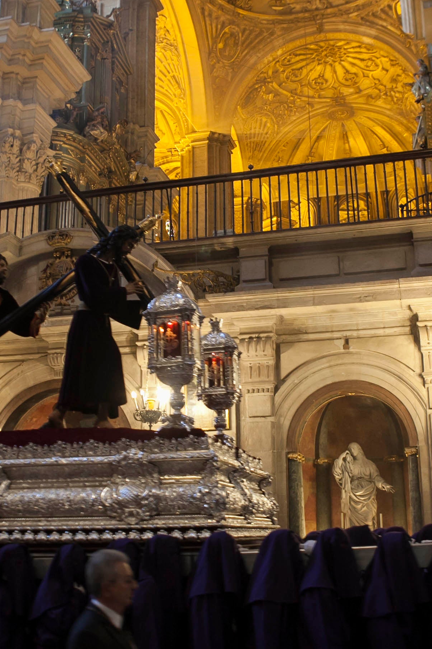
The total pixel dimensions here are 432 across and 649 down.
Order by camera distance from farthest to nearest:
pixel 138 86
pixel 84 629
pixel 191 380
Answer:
pixel 138 86
pixel 191 380
pixel 84 629

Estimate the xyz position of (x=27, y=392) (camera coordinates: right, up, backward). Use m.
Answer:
(-2.30, -0.83, -10.68)

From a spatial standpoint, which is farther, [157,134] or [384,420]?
[157,134]

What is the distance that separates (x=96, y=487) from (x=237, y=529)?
75 centimetres

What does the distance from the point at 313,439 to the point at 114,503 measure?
5.59m

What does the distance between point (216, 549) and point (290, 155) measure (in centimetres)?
2948

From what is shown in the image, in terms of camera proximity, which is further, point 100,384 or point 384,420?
point 384,420

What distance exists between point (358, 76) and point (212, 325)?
85.9ft

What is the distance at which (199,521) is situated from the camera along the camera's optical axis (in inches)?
169

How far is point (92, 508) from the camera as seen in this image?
4.48 meters

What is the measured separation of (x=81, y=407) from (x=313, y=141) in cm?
2829

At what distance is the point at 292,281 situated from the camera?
32.2ft

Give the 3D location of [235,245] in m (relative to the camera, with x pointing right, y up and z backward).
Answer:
(0.22, 0.90, -10.08)

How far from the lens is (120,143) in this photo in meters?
19.0

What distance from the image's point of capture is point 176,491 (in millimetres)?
4365

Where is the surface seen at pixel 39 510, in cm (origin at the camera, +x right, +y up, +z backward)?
(-93, -98, -462)

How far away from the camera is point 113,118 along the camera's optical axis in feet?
62.8

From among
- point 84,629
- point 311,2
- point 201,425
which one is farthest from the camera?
point 311,2

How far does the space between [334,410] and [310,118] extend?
23025 millimetres

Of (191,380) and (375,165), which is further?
(375,165)

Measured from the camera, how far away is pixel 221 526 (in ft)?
14.0

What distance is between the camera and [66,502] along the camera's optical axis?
4567 mm

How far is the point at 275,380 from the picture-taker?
9.63 metres
